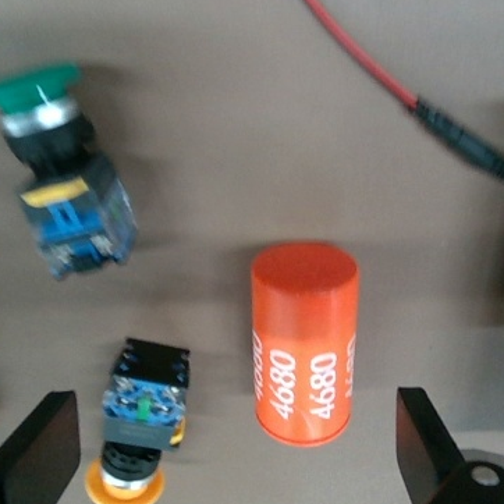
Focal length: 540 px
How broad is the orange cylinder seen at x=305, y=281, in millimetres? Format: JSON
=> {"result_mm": 44}
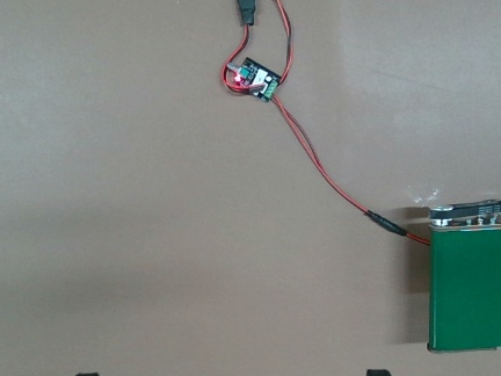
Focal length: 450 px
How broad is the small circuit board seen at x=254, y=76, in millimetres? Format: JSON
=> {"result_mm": 34}
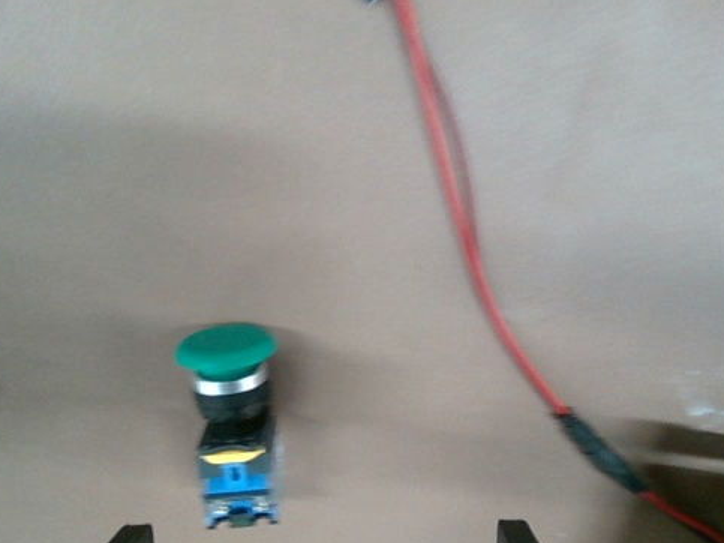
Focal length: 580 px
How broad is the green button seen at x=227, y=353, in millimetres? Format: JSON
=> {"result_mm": 38}
